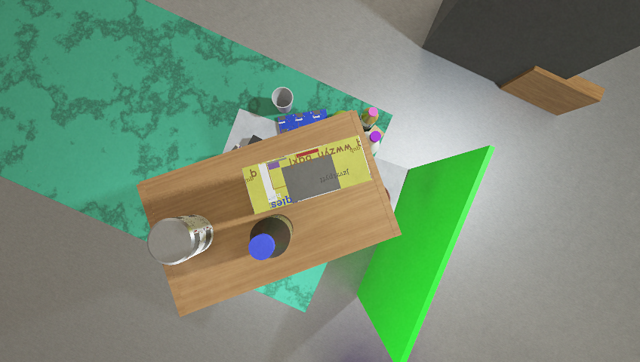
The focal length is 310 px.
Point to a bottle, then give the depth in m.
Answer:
(368,118), 1.050 m

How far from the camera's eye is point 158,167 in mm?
1133

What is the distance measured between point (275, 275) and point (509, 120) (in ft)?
6.378

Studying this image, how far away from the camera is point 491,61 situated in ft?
5.890

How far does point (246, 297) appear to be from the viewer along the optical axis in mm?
1818

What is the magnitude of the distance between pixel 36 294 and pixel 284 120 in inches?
71.48

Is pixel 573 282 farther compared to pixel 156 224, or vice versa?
pixel 573 282

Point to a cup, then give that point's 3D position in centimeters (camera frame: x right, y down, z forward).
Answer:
[282,99], at (-13.8, -30.3, 115.3)

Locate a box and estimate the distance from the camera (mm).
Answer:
(306, 174), 415 mm

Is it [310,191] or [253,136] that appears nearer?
[310,191]

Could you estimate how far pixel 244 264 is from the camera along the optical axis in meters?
0.600

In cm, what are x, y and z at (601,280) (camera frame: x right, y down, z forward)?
(173.4, 61.2, 192.6)

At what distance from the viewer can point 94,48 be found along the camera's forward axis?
1147 millimetres

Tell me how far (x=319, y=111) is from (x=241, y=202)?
645 millimetres

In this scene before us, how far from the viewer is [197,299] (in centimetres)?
59.2

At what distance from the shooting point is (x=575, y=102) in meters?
1.784

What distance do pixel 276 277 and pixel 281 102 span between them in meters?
0.743

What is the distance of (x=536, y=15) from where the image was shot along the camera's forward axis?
1.384 metres

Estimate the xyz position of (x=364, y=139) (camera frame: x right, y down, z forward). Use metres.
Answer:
(0.090, -0.084, 0.625)

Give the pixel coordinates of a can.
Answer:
(179, 238)

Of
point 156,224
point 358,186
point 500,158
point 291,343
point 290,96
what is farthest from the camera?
point 500,158
